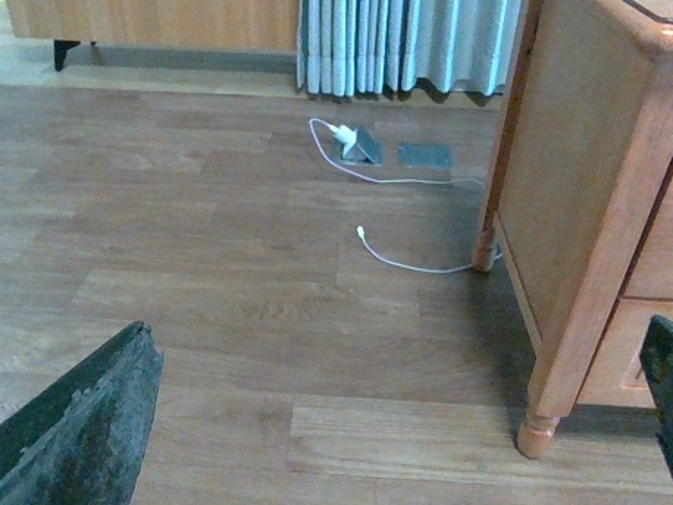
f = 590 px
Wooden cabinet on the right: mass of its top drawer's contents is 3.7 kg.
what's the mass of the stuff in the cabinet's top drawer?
The contents of the top drawer have a mass of 3.7 kg.
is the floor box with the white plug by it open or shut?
Open, lid up
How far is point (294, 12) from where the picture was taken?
1.601 m
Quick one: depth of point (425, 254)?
1.056 m
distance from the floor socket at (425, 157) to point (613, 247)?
0.889 m
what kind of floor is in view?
Wood-look planks
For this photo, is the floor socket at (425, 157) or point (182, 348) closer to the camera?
Point (182, 348)
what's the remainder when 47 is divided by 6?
The remainder is 5, since 6 times 7 is 42.
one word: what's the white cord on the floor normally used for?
Charging
